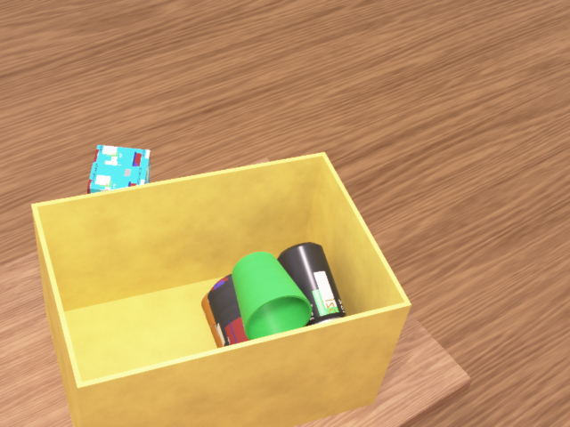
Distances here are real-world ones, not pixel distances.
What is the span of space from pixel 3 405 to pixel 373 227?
1520 mm

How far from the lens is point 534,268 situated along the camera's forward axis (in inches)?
95.92

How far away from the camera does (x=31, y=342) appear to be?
115.3 cm

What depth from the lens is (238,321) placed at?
1.055m

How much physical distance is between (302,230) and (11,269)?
0.417 m

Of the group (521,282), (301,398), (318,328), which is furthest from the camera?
(521,282)

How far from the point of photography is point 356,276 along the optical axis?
3.654 ft

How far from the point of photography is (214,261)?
1230 mm

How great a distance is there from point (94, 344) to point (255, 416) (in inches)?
9.89

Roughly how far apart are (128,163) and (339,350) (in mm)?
390

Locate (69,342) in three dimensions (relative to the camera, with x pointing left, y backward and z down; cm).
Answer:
(22.5, -90.5, 13.4)

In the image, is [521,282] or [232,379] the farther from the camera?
[521,282]

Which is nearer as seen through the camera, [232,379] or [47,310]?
[232,379]

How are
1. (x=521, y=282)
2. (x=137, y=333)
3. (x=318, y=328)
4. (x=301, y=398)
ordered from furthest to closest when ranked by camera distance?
1. (x=521, y=282)
2. (x=137, y=333)
3. (x=301, y=398)
4. (x=318, y=328)

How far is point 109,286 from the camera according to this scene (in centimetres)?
118.4

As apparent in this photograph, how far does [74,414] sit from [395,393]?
0.425m

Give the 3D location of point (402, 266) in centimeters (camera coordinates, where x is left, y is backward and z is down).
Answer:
(-32.1, -238.1, 14.5)

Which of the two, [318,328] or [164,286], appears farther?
[164,286]

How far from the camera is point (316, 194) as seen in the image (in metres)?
1.191

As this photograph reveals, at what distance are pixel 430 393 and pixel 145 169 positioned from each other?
48.9cm

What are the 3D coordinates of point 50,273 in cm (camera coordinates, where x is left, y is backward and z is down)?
(26.0, -96.2, 6.7)

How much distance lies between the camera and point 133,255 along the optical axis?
115.5cm

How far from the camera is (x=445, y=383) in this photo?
1.189 metres
